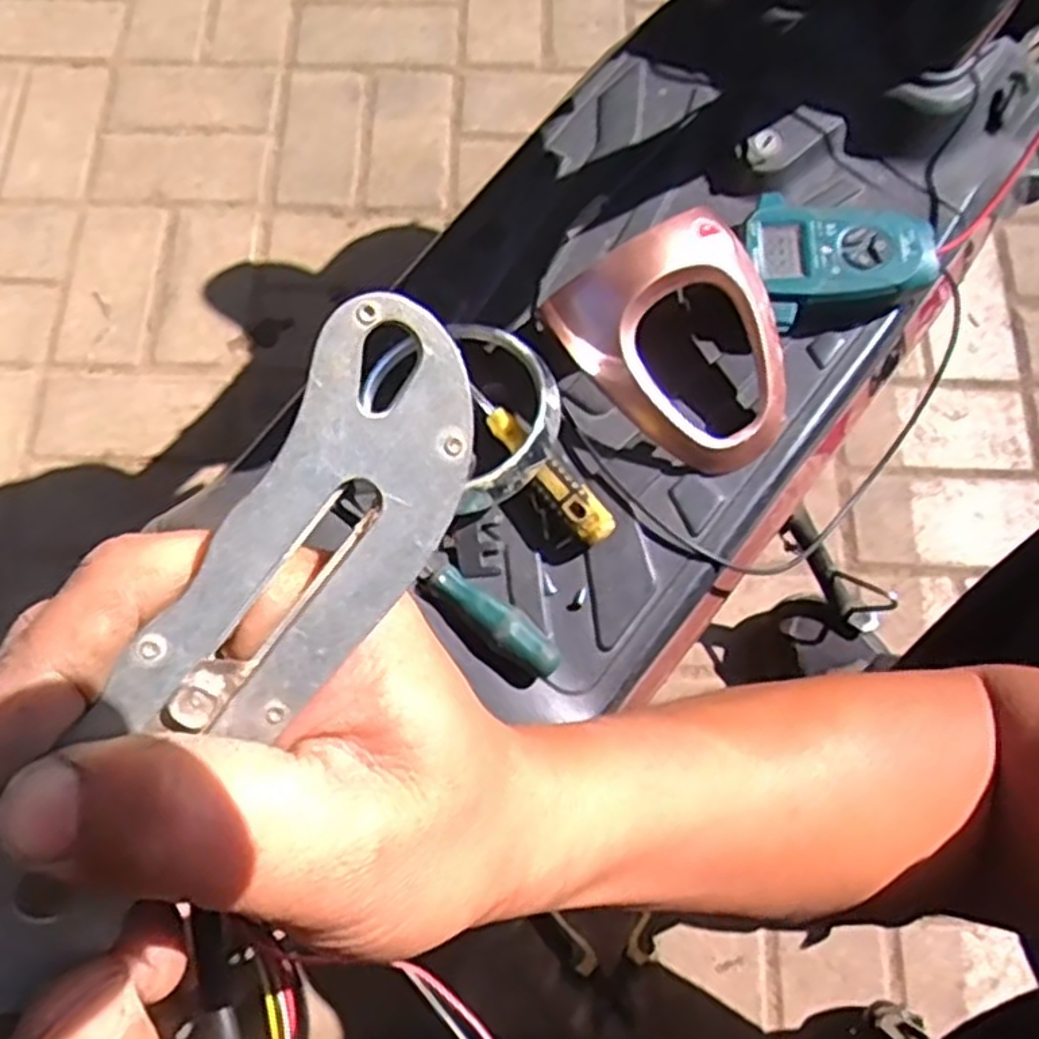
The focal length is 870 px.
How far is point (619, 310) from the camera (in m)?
0.450
